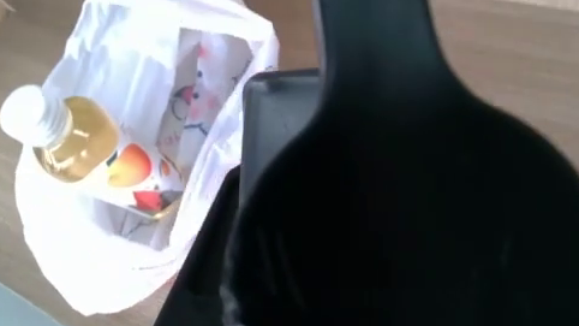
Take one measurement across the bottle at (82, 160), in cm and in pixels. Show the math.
Real size ~ 5.9 cm
Edge pixels: (66, 183), (113, 121)
Size in the image = sqrt((113 - 66)**2 + (183 - 121)**2) = 78 px
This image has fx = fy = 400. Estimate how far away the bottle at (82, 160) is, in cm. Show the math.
Depth = focal length * real size / size in the image = 400 * 5.9 / 78 = 30.3 cm
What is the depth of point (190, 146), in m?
0.420
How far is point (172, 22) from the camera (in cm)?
40.0
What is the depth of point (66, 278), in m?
0.334
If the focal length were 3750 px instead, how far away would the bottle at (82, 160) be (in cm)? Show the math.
Depth = focal length * real size / size in the image = 3750 * 5.9 / 78 = 283.7 cm
